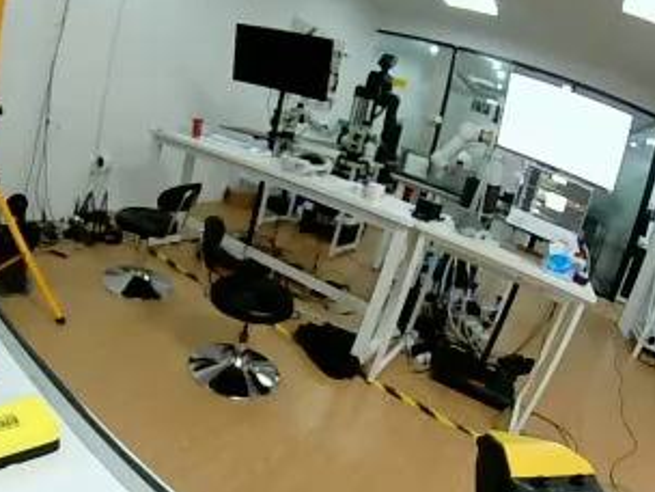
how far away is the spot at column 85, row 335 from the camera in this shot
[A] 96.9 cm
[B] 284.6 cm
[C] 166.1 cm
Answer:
C
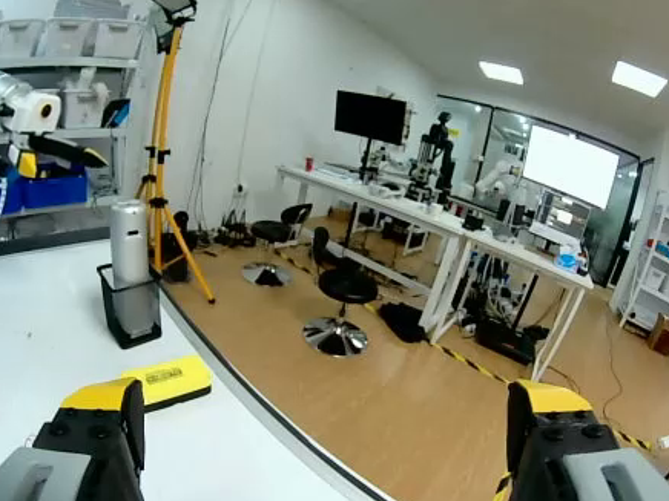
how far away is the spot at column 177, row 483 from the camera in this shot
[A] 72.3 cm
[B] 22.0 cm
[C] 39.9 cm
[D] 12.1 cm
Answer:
B
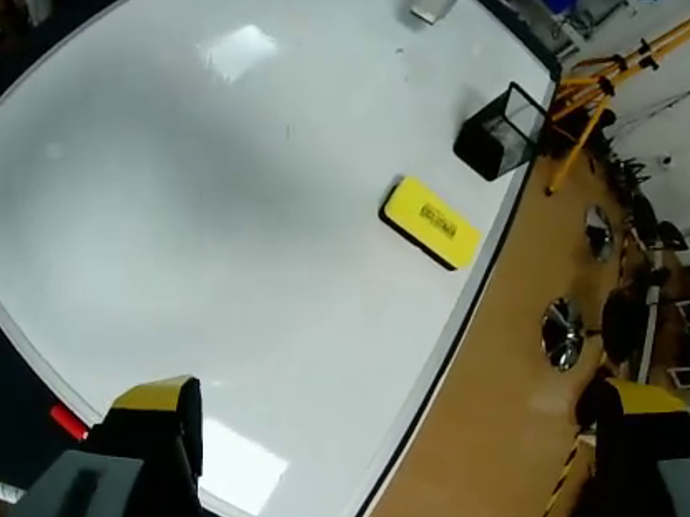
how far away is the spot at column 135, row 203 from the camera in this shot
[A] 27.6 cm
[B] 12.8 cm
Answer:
A
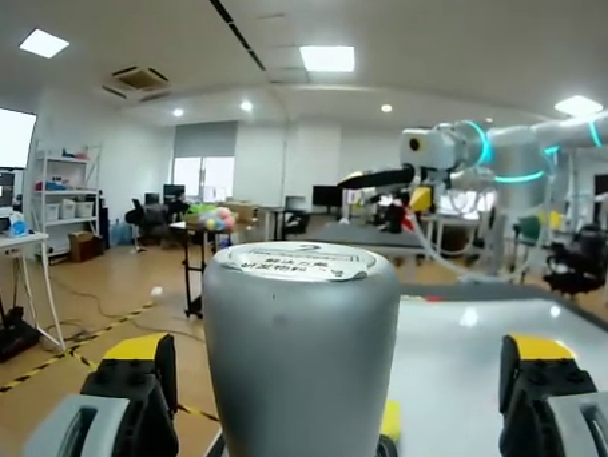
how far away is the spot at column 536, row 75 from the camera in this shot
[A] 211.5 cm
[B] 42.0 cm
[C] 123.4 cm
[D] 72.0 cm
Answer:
A
